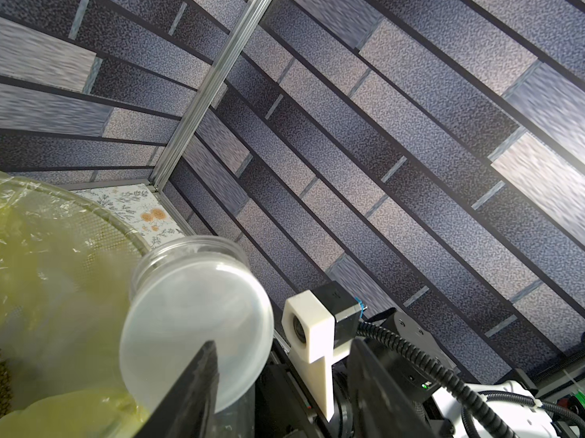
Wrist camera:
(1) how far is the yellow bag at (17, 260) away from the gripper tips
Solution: 28.7 cm
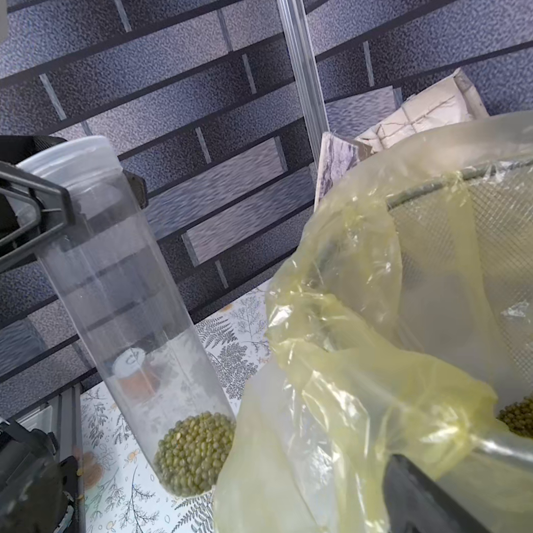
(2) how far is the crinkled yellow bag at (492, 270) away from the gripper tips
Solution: 27.9 cm
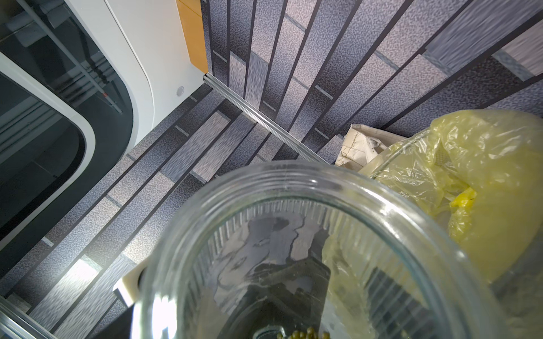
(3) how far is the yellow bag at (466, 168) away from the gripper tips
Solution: 26.0 cm
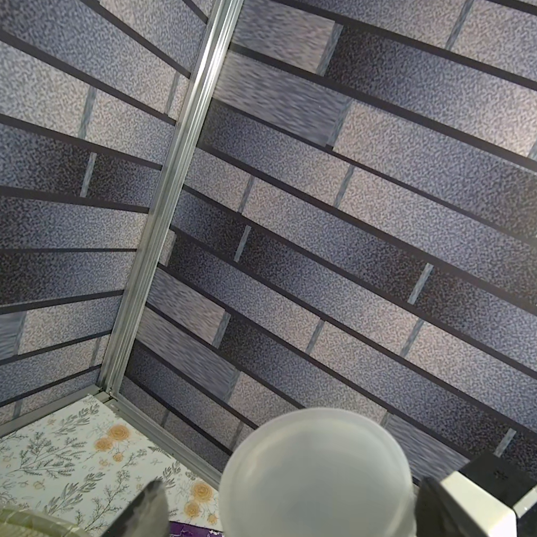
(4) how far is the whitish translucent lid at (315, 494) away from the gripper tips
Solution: 0.8 cm
